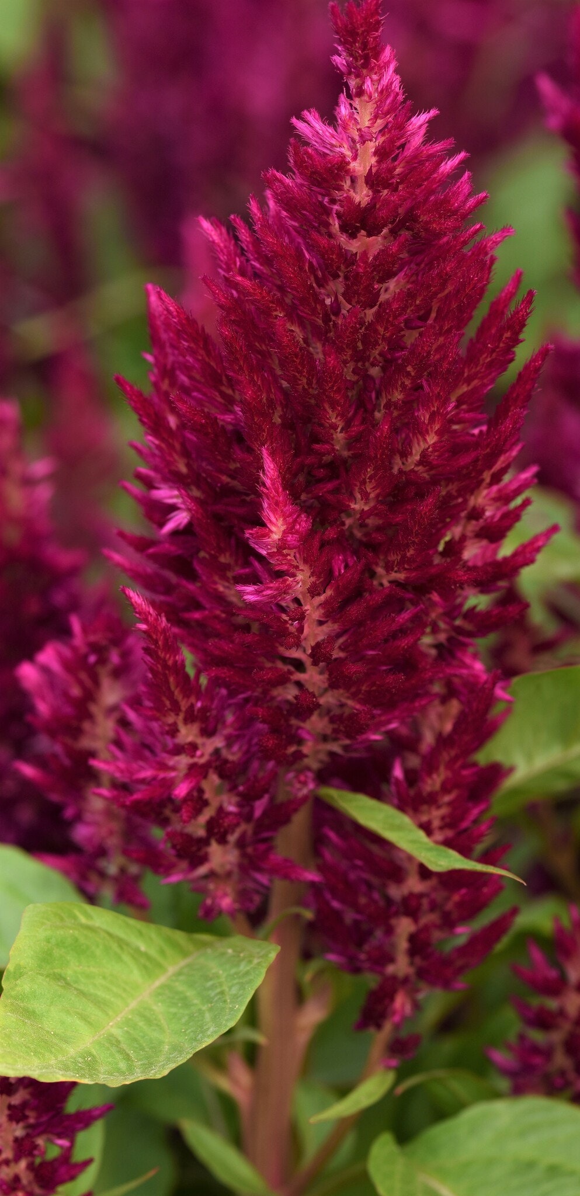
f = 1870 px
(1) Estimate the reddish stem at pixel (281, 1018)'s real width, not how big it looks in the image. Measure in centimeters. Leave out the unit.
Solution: 0.7
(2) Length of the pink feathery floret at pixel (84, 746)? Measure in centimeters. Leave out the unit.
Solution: 5.8
